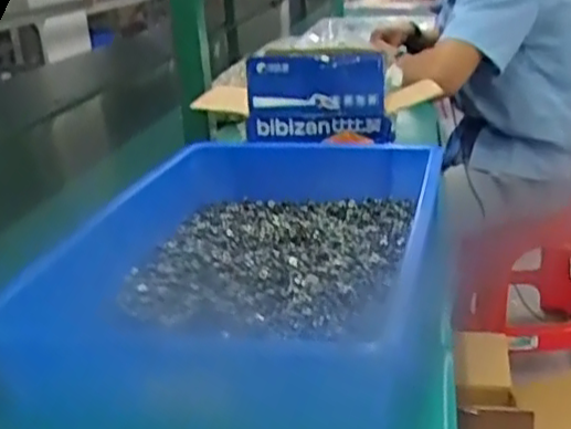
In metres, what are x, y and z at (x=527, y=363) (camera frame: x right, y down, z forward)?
(0.618, 0.380, 1.840)

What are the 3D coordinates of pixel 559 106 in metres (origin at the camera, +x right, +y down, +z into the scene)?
(0.578, -0.227, 1.516)

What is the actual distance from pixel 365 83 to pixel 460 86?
0.754 meters

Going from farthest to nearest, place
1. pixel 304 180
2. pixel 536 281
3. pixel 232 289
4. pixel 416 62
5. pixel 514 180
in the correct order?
pixel 536 281
pixel 514 180
pixel 416 62
pixel 304 180
pixel 232 289

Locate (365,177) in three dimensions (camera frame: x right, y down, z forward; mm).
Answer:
(88, -41, 804)

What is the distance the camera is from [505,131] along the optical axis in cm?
154.9

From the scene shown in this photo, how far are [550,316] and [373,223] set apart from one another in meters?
1.546

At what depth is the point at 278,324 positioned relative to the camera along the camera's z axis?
0.545m

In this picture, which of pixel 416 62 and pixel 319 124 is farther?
pixel 416 62

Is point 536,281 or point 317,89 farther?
point 536,281

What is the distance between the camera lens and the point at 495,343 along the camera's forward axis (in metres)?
1.587

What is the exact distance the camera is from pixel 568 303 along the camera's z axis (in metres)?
2.021

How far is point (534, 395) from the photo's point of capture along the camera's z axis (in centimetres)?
143.2

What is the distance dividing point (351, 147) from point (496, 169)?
855 millimetres

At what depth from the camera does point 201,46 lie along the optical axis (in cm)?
101.4

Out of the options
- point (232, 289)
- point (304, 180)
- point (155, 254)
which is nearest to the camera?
point (232, 289)

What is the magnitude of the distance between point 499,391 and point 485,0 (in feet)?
2.530

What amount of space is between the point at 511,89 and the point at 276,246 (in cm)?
100.5

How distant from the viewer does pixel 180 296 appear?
604 millimetres

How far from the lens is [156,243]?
0.737 metres

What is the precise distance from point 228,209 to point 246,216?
0.027 meters

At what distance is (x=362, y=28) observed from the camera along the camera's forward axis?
2.085 meters

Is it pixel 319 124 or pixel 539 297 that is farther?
pixel 539 297
